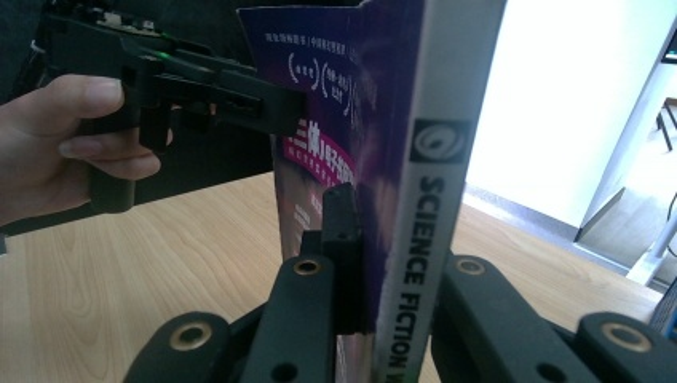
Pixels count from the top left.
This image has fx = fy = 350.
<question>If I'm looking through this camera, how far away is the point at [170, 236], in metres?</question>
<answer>0.427 metres</answer>
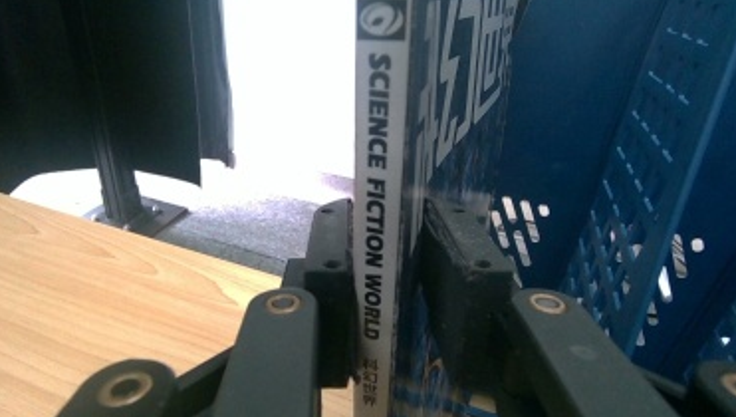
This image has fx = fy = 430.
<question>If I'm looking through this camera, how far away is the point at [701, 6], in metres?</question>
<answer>0.165 metres</answer>
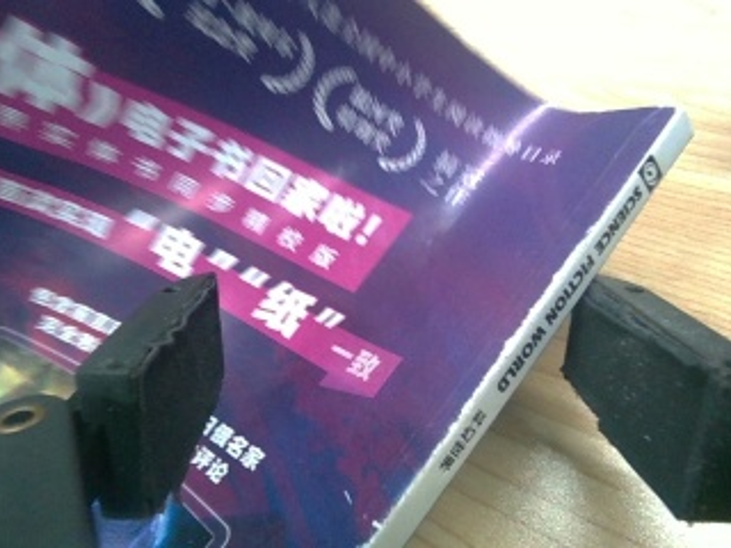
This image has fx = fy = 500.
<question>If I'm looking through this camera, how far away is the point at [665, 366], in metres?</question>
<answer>0.065 metres</answer>
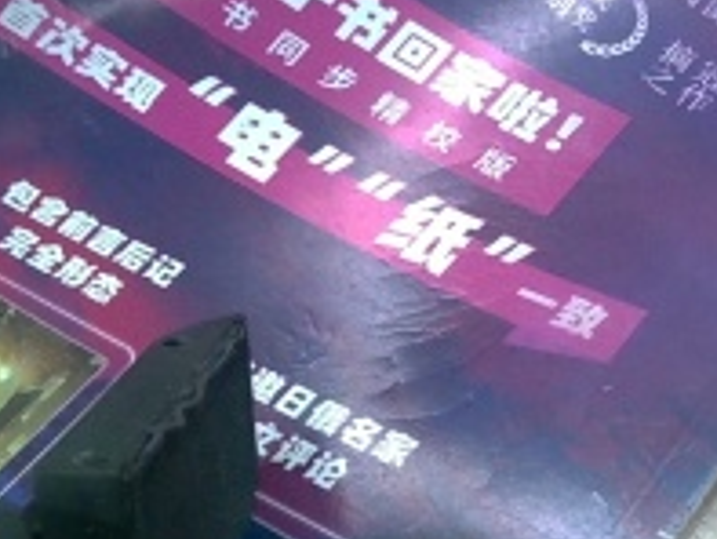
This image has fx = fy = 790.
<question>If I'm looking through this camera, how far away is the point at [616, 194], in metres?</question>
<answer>0.117 metres</answer>
